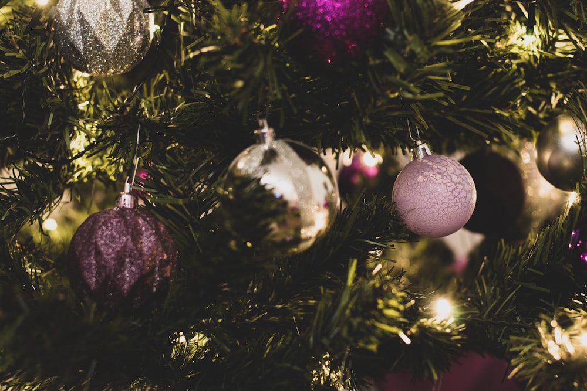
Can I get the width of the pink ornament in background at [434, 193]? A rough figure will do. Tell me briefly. Best guess: 6 centimetres.
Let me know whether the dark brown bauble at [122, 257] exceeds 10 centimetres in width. No.
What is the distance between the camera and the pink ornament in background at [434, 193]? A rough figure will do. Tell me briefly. Estimated at 43 centimetres.
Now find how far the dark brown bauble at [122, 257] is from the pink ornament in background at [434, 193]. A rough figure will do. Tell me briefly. About 23 centimetres.
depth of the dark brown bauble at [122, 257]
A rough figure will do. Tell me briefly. About 38 centimetres from the camera.
